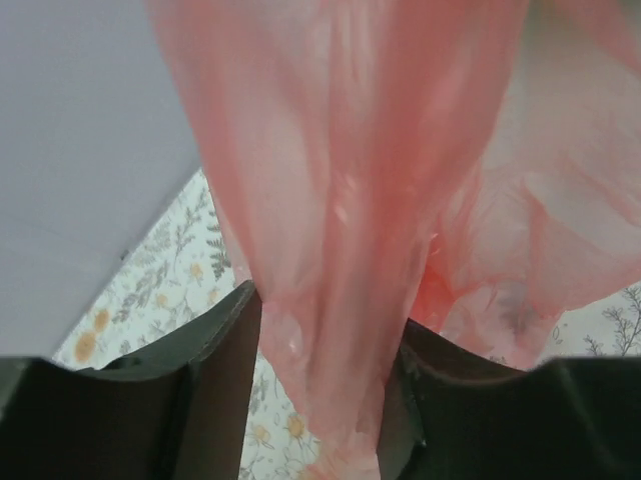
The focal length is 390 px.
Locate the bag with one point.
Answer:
(341, 230)

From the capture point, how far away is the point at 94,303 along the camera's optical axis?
523 mm

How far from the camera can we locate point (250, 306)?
0.13 meters

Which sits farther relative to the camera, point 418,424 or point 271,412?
point 271,412

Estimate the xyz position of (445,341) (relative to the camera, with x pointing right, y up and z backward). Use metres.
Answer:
(0.029, -0.022, -0.087)

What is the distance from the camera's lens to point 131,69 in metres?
0.41

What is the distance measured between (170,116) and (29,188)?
0.556 ft

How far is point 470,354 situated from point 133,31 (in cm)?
45.2

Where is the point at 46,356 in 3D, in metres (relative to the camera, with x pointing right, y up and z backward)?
(-0.362, -0.154, -0.528)

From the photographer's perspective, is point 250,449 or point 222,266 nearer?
point 250,449

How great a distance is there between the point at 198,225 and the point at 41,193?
168 mm

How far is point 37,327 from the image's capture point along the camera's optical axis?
498 millimetres

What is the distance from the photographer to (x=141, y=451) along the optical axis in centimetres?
5.7

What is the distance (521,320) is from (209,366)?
0.27 m

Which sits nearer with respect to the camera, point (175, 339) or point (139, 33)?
point (175, 339)

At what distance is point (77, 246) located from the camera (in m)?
0.48

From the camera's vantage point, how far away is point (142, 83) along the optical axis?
0.43 metres

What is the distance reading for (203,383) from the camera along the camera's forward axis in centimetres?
7.6
